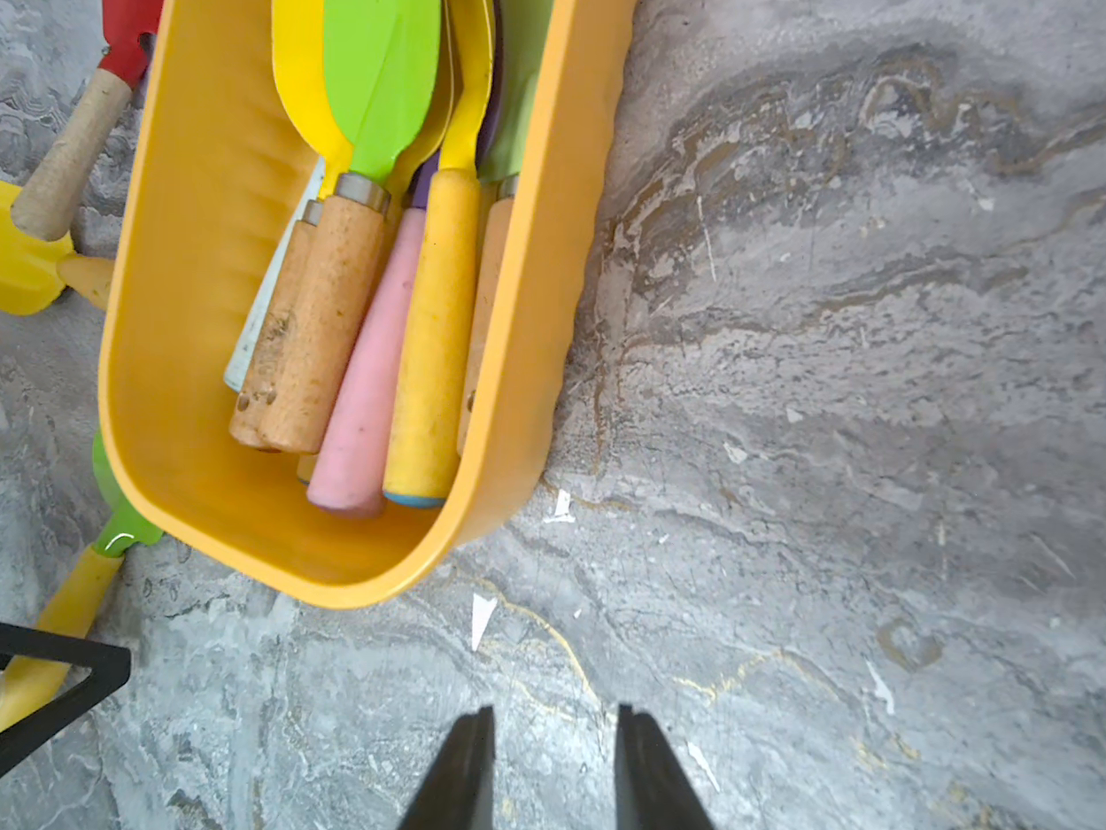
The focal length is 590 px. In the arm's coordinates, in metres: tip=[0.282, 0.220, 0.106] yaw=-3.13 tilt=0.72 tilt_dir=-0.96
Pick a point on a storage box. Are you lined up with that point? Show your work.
Storage box: at (224, 163)
Where the gripper would land, going straight down: (701, 619)
Offset right in the image ≈ -0.171 m
Offset up in the image ≈ 0.150 m
Image right, in the arm's axes = (cos(yaw), sin(yaw)) = (cos(-3.13), sin(-3.13)) = (-1.000, -0.012)
Image up, in the arm's axes = (-sin(yaw), cos(yaw)) = (0.012, -1.000)
Move = offset right × image right + offset up × image up = -0.171 × (-1.000, -0.012) + 0.150 × (0.012, -1.000) = (0.173, -0.148) m
Goal = tip + move = (0.282, 0.220) + (0.173, -0.148) = (0.455, 0.072) m
Distance to move = √(0.173² + (-0.148)²) = 0.228 m
Lined up (within 0.02 m)? 0.228 ≥ 0.02, so no
